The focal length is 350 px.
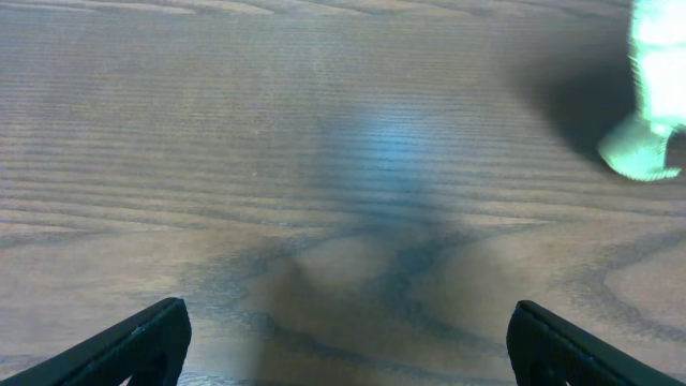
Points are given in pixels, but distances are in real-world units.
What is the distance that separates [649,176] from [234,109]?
0.883 ft

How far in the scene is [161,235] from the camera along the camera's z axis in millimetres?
192

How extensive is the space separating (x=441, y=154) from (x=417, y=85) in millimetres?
58

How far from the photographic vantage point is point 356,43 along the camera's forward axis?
10.31 inches

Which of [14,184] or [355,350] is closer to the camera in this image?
[355,350]

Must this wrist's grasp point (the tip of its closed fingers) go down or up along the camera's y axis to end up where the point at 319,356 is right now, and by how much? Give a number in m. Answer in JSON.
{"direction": "down", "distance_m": 0.046}

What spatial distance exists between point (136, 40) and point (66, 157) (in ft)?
0.339

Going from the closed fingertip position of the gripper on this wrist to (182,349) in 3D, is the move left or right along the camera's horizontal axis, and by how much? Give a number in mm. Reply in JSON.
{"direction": "left", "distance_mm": 43}

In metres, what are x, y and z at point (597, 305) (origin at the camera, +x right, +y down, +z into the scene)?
(0.134, 0.060, 0.184)

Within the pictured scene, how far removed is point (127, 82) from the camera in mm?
239

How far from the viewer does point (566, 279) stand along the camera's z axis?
0.620ft

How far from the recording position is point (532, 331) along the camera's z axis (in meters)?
0.083

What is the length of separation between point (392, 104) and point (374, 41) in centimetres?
6.1

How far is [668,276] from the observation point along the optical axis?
0.191 metres

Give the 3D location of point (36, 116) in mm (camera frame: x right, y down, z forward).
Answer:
(-201, -50, 224)

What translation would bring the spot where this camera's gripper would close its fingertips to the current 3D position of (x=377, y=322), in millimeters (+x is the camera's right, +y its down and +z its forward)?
(17, 32, 81)

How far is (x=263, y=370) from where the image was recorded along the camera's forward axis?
0.542 ft

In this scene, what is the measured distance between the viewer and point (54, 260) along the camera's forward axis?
18.4cm

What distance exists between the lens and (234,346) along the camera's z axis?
0.555 feet

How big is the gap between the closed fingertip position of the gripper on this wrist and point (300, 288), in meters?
0.092

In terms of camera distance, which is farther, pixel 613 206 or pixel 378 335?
pixel 613 206

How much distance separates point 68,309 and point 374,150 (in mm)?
186

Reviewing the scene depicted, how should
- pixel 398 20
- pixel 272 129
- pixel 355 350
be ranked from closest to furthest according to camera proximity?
pixel 355 350
pixel 272 129
pixel 398 20

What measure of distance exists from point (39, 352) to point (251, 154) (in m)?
0.143

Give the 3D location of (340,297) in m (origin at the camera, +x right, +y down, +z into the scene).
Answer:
(-0.003, 0.054, 0.181)

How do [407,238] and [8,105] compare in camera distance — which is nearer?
[407,238]

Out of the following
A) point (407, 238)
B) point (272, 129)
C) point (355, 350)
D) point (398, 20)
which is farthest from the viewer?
point (398, 20)
